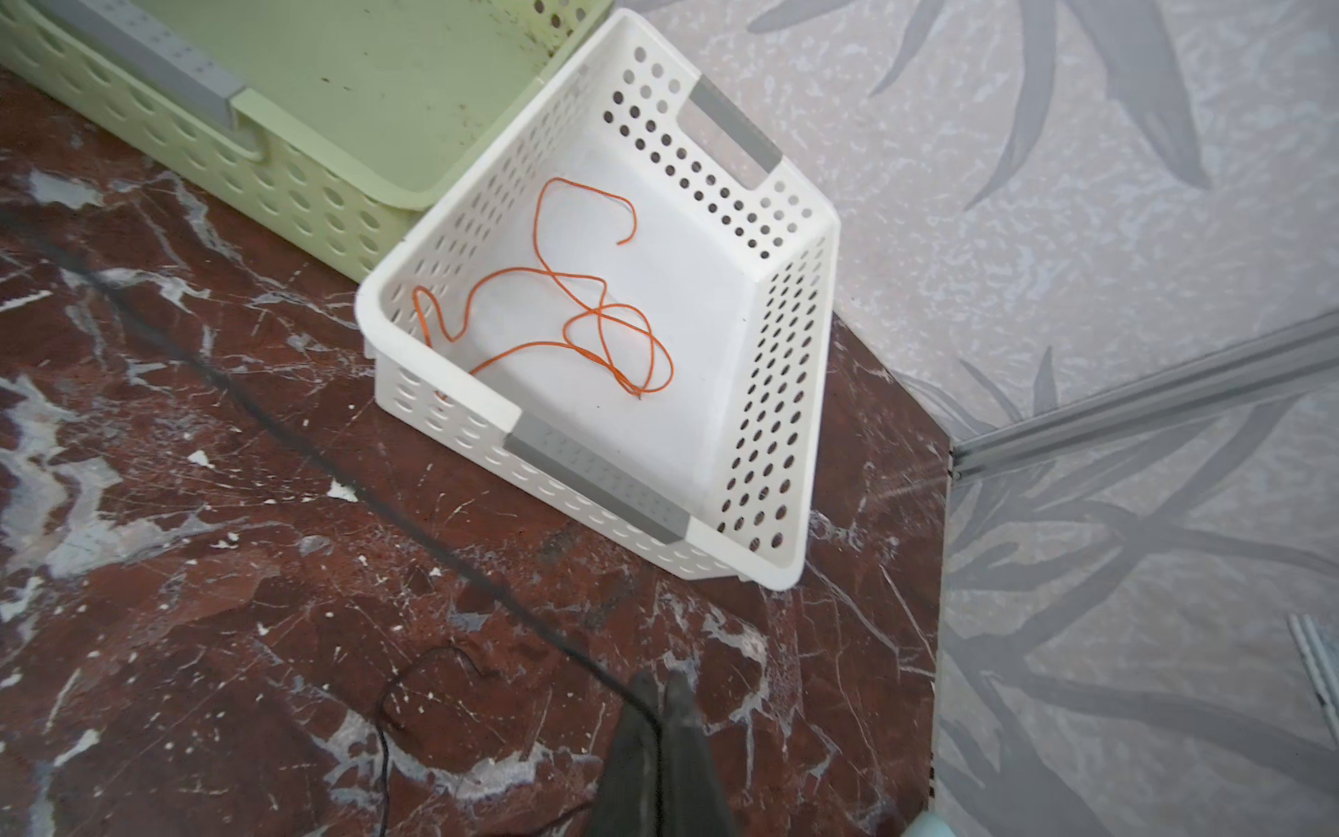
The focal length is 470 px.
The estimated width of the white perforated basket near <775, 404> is 21.3 centimetres.
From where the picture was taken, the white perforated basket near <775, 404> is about 30.4 centimetres away.
